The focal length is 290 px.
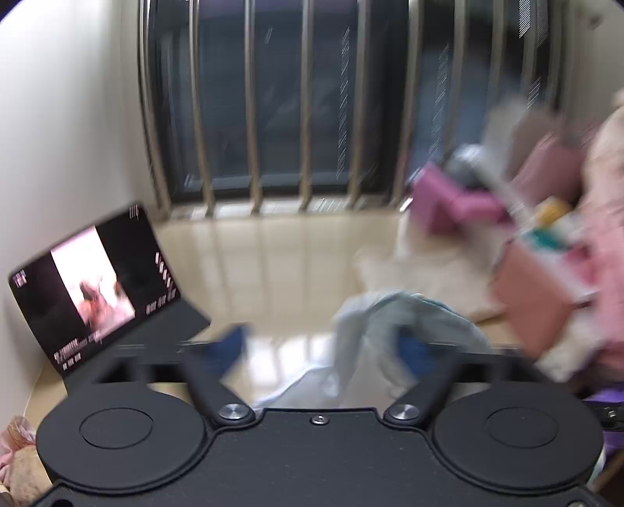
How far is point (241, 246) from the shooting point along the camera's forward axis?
675 mm

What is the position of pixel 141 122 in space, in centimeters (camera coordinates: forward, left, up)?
(63.7, 49.5, 37.3)

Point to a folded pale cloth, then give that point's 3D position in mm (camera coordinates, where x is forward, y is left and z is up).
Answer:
(421, 269), at (575, -208, -26)

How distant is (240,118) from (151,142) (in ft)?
0.84

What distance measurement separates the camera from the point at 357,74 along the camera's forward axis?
60.7 cm

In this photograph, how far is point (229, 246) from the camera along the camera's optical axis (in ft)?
2.21

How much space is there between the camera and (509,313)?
0.45 meters

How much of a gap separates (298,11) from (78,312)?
2.526ft

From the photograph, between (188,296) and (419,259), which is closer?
(188,296)

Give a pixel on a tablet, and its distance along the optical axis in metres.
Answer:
[93,288], 0.360 metres

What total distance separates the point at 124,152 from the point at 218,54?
35.4 cm

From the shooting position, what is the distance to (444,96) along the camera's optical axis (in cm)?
66.1

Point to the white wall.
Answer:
(59, 137)

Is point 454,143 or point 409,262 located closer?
point 409,262

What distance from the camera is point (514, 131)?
0.54 metres

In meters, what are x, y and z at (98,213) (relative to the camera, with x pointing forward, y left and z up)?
(0.521, 0.507, 0.099)

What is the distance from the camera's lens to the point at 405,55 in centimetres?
58.9

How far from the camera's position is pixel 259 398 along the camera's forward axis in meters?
0.35

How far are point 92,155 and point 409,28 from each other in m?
0.81

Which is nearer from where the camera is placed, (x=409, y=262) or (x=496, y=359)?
(x=496, y=359)
